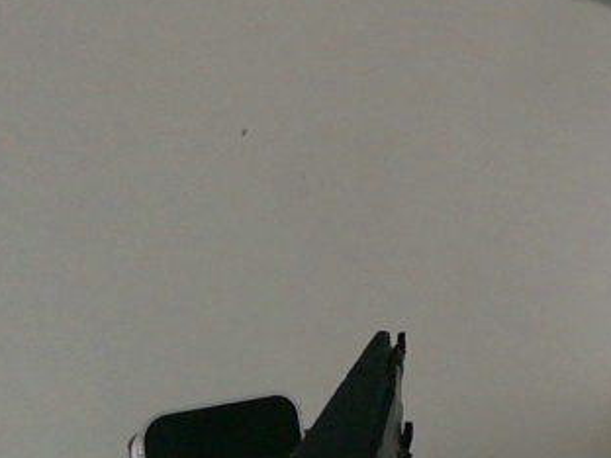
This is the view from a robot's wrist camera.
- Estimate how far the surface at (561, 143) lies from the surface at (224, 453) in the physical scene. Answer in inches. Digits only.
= 24.3
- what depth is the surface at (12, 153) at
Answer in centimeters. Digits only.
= 76.4
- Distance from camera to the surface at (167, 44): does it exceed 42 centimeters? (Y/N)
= Y
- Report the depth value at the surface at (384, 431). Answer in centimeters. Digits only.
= 8.1
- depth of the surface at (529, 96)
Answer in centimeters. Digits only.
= 74.8
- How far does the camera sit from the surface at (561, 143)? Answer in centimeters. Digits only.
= 74.8
